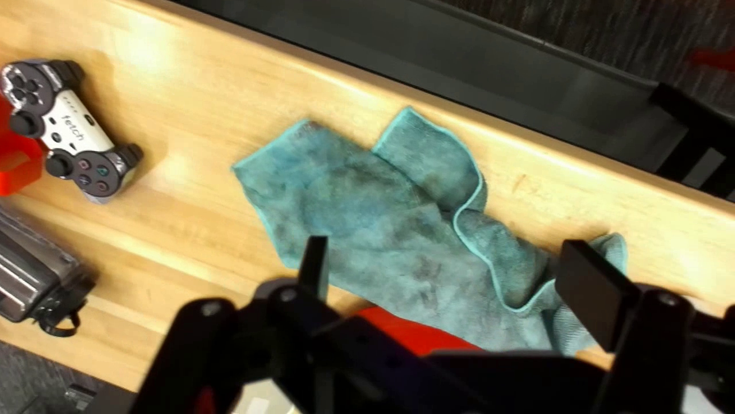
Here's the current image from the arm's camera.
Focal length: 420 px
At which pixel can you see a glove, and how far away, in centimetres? No glove in this image
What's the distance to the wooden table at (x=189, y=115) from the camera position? 39.6 cm
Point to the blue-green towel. (x=368, y=212)
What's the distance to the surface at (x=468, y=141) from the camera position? 35.4 cm
